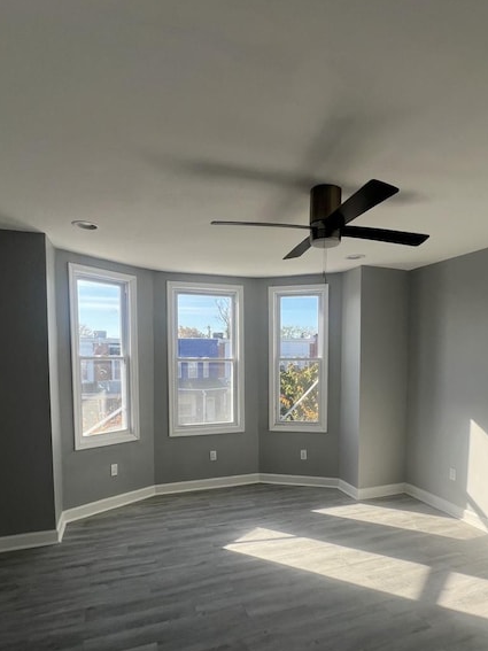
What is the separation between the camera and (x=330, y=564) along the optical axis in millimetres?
2877

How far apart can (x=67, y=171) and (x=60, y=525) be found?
303 cm

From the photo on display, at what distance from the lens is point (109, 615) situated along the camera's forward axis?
234 centimetres

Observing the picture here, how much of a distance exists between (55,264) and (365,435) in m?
3.70

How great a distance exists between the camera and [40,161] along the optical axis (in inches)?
90.0

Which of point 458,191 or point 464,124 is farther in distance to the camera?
point 458,191

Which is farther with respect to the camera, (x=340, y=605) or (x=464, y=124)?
(x=340, y=605)

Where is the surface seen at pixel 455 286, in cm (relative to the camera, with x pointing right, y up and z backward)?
(217, 36, -409)

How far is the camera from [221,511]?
405 cm

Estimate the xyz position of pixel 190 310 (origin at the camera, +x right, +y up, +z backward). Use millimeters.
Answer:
(-648, 133, -5051)

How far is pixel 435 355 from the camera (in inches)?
168

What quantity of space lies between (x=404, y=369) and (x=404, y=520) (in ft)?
5.74

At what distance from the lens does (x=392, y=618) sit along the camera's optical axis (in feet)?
7.24

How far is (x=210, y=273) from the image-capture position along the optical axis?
16.3 ft

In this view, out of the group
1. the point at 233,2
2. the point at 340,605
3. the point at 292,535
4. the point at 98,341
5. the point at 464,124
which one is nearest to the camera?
the point at 233,2

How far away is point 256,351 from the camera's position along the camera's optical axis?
16.9 feet

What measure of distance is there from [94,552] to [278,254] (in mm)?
3113

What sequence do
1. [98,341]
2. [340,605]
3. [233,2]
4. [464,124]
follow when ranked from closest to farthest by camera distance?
[233,2]
[464,124]
[340,605]
[98,341]

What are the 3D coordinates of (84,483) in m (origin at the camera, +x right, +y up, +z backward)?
(-1.64, -1.67, -4.03)

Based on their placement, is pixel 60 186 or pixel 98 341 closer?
pixel 60 186

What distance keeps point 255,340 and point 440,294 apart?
86.9 inches

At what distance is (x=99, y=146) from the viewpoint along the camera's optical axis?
2106 millimetres

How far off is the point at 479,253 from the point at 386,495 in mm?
2823
